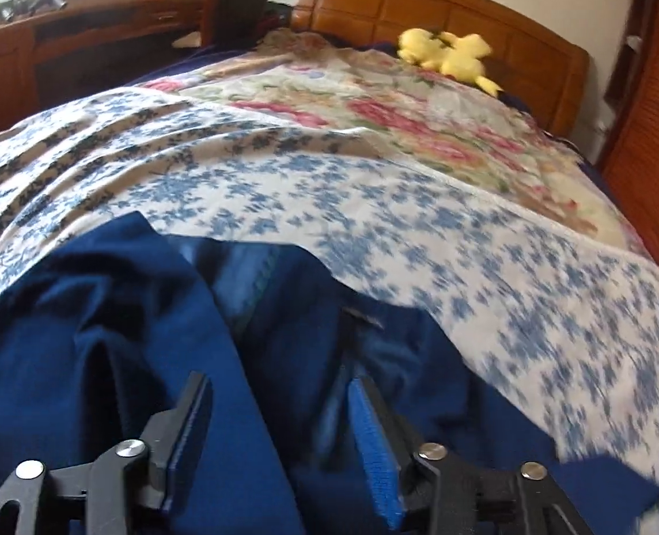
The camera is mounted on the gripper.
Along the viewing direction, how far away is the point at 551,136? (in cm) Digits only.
131.5
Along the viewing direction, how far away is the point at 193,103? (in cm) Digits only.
63.3
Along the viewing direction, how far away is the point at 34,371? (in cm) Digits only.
17.2
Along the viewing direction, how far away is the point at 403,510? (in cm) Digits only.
6.0
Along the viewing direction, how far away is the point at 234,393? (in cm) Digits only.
20.0
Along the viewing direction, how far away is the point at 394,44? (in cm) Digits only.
134.0
